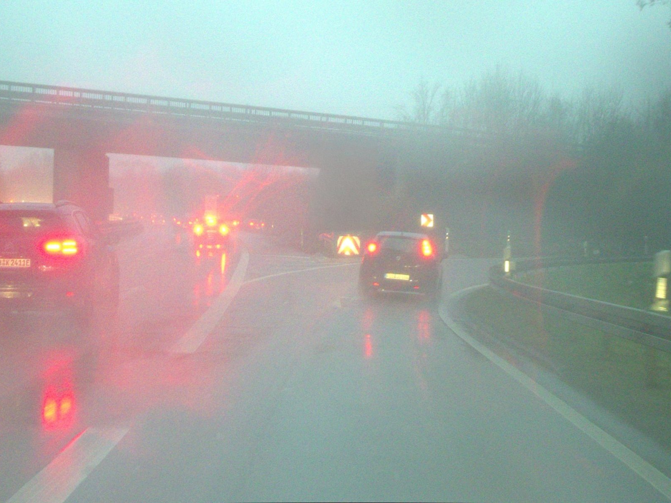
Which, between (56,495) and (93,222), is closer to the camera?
(56,495)

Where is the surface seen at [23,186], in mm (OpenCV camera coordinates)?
(-3751, -778, 17312)

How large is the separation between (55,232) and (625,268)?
7563mm

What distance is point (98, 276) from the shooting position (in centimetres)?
1743

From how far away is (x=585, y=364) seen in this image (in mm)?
14921

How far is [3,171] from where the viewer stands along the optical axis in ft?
56.6

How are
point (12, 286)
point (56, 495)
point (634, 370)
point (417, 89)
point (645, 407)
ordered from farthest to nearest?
point (417, 89) > point (12, 286) > point (634, 370) > point (645, 407) > point (56, 495)

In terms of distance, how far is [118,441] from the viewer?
975 centimetres

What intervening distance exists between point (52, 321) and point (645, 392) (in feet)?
24.8

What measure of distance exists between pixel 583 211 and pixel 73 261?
7.06m

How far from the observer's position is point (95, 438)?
9.78 m

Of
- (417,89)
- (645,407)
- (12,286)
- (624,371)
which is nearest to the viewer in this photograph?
(645,407)

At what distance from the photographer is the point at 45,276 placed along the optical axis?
1735cm

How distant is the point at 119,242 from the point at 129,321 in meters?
0.97

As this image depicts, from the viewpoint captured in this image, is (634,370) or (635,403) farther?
(634,370)

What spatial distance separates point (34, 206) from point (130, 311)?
1.70 m

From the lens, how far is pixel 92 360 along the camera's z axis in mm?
17360

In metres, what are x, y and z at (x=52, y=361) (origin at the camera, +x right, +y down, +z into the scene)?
(-3.39, 1.30, 17.23)

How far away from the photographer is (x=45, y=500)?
763cm

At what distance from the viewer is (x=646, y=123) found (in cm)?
1276

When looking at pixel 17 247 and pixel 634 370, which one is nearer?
pixel 634 370

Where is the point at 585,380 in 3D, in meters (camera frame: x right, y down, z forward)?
(2.36, 1.21, 13.57)

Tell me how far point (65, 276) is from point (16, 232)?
0.78 m
